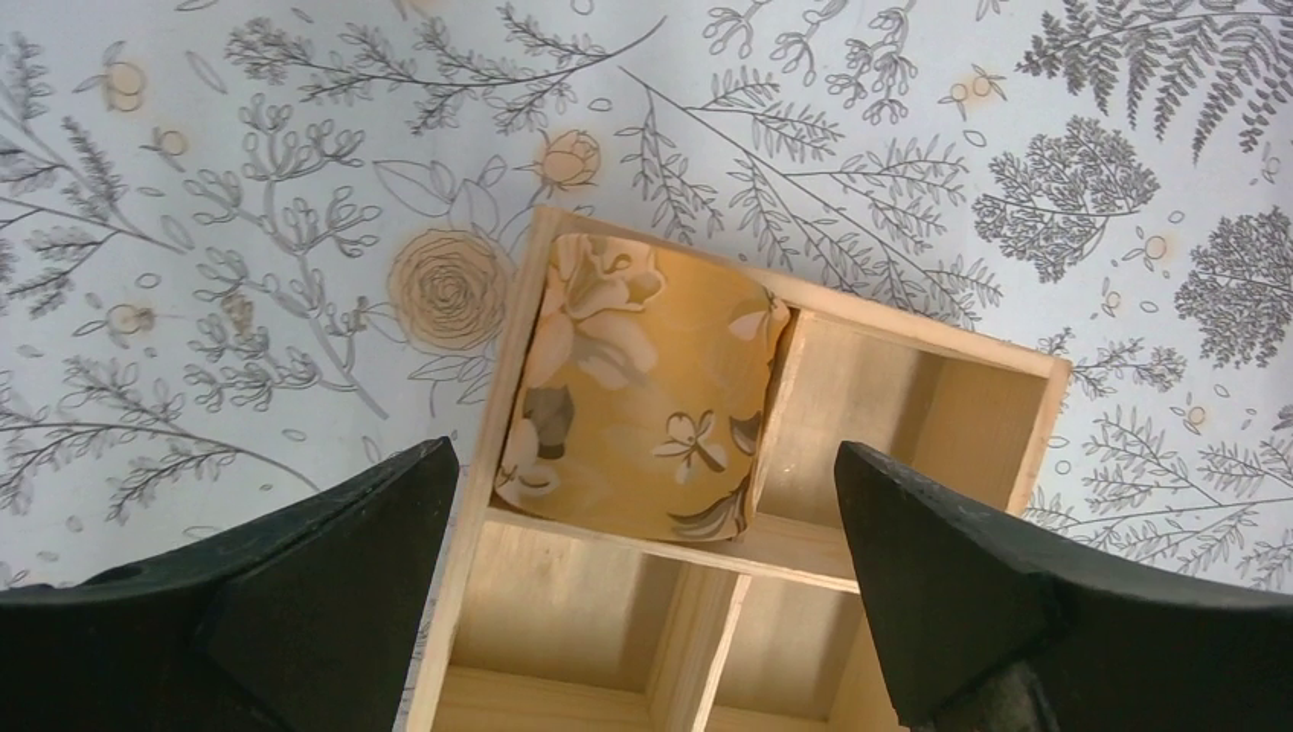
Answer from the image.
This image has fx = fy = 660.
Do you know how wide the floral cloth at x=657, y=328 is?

5.7 cm

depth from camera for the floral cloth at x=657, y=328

14.7 cm

